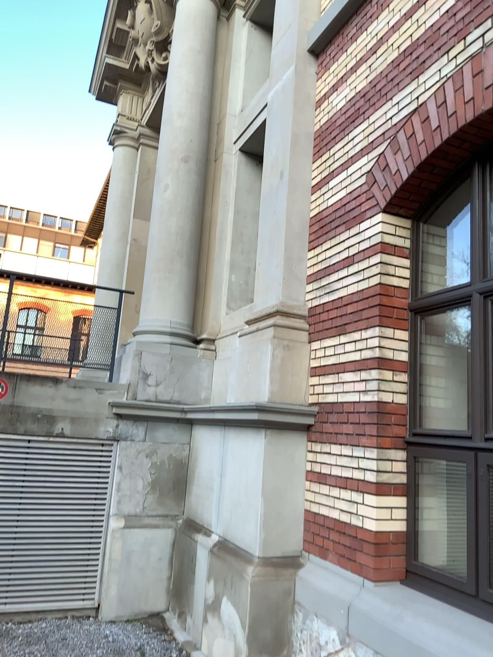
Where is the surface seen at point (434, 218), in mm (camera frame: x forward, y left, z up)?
(3848, -1331, 730)

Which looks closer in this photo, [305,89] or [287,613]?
[287,613]

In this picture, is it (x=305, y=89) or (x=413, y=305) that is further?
(x=305, y=89)

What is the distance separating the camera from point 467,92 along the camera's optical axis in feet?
9.86

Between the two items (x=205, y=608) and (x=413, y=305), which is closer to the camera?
(x=413, y=305)

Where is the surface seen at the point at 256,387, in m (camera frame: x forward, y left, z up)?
(4.24, -0.09, -0.51)

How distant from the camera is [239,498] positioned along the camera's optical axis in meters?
4.25

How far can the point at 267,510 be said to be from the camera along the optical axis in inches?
157

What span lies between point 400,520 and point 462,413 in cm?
95

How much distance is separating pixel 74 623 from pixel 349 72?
17.0 ft

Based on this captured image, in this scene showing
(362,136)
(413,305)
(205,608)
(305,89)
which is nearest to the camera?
(413,305)

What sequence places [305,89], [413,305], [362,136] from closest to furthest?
[413,305]
[362,136]
[305,89]

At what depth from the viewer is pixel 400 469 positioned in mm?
3262

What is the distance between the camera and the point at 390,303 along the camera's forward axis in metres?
3.60

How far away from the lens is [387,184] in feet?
11.9

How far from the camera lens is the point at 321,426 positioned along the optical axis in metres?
3.94

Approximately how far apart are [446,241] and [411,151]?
2.67ft

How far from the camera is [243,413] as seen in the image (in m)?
4.23

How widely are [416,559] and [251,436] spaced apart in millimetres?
1413

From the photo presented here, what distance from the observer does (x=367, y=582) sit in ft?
10.9

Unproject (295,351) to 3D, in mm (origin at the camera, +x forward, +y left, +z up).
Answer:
(4230, -386, -234)

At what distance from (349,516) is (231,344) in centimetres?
181

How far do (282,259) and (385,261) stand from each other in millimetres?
1050
